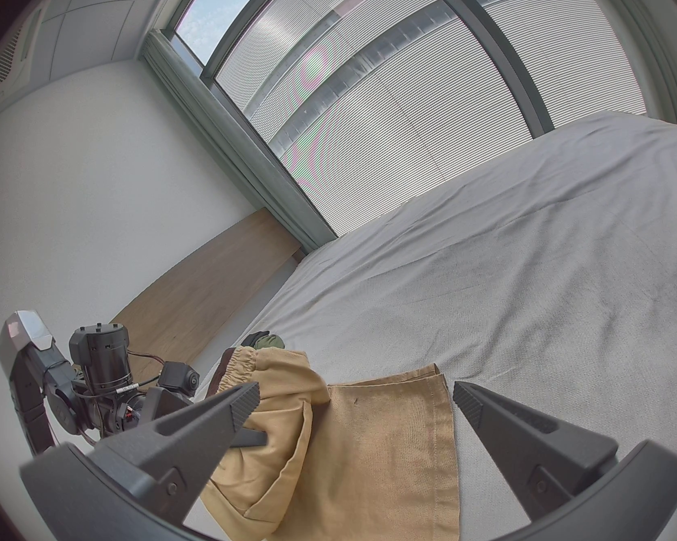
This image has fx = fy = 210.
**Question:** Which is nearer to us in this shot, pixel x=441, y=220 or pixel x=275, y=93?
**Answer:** pixel x=441, y=220

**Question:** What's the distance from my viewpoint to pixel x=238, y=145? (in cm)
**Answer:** 117.4 centimetres

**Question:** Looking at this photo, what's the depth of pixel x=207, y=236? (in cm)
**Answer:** 114.2 centimetres

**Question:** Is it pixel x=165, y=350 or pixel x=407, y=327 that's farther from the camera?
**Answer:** pixel x=165, y=350

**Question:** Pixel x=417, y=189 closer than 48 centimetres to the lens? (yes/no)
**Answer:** no

